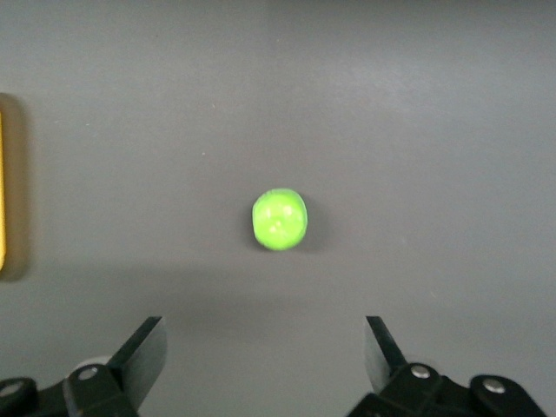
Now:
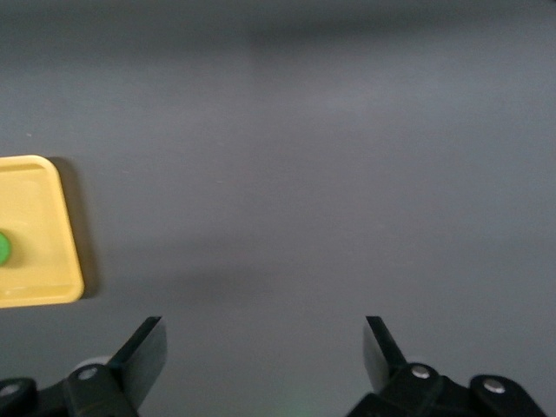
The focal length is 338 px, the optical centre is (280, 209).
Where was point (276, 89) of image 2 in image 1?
[291, 47]
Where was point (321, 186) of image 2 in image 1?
[330, 176]
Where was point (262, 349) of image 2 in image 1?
[225, 383]
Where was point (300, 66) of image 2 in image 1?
[324, 22]
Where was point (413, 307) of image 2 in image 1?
[430, 354]
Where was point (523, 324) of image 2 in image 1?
out of view
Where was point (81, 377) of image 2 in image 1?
on the gripper
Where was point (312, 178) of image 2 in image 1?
[320, 165]
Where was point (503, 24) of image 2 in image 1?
out of view
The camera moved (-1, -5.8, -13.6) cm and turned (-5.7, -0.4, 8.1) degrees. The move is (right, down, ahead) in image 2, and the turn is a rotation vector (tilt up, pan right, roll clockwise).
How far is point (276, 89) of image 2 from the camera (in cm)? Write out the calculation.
In image 1: (291, 47)
Lens distortion: small
With the camera's turn undone = (291, 47) rotated by (5.7, 0.4, -8.1) degrees = (267, 3)
Disparity in y = 3 - 89 = -86 px
Pixels from centre = 3 - 209 = -206 px
Depth = (focal length · move down - pixels from centre · move ahead) / disparity = (338 · (-5.8) - (-206) · (-13.6)) / (-86) = (-1960.4 - 2801.6) / (-86) = -4762 / (-86) = 55.4 cm
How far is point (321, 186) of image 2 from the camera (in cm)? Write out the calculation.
In image 1: (330, 176)
Lens distortion: small
With the camera's turn undone = (330, 176) rotated by (5.7, 0.4, -8.1) degrees = (326, 135)
Disparity in y = 135 - 186 = -51 px
Pixels from centre = 135 - 209 = -74 px
Depth = (focal length · move down - pixels from centre · move ahead) / disparity = (338 · (-5.8) - (-74) · (-13.6)) / (-51) = (-1960.4 - 1006.4) / (-51) = -2966.8 / (-51) = 58.2 cm
